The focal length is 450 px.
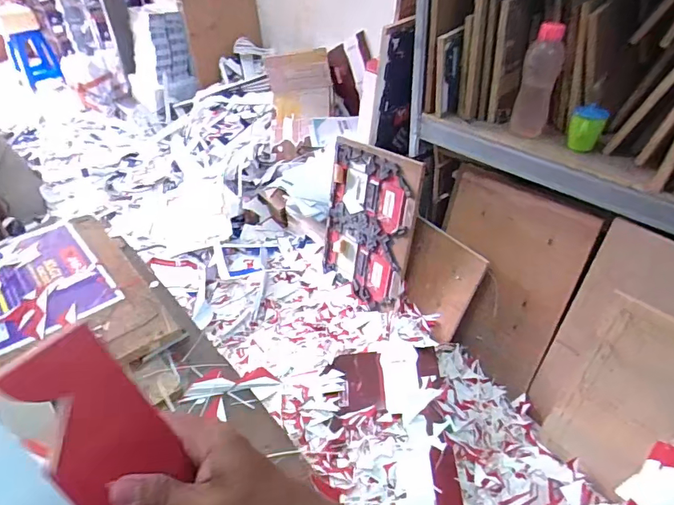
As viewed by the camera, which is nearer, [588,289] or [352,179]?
[588,289]

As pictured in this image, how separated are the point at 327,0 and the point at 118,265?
220.4 centimetres

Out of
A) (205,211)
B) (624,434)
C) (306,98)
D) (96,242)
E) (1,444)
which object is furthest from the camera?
(306,98)

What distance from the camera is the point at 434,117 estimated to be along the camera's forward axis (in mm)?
1343

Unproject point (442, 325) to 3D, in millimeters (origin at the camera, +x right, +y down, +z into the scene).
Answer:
(350, 242, 1483)

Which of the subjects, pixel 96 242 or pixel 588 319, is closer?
pixel 96 242

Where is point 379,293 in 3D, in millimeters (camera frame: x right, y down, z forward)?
(154, 151, 1633)

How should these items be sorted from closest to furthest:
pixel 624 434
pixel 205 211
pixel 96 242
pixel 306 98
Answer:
1. pixel 96 242
2. pixel 624 434
3. pixel 205 211
4. pixel 306 98

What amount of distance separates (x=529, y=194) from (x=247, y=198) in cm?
141.1

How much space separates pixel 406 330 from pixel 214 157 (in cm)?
154.4

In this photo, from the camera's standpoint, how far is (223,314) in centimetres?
169.9

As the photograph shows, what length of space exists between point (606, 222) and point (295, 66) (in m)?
1.950

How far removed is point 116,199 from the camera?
7.773 ft

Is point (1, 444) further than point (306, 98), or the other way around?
point (306, 98)

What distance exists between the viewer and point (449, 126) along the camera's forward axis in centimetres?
135.8

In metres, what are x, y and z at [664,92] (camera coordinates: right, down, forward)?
(0.749, -0.367, 1.027)

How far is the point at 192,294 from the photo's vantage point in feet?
5.897

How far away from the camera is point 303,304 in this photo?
174.2 cm

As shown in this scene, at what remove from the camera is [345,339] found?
155.9 cm

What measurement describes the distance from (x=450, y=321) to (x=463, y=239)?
269 millimetres

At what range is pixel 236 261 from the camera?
1.928 metres

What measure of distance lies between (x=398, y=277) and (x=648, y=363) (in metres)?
0.731

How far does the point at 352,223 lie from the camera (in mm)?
1709
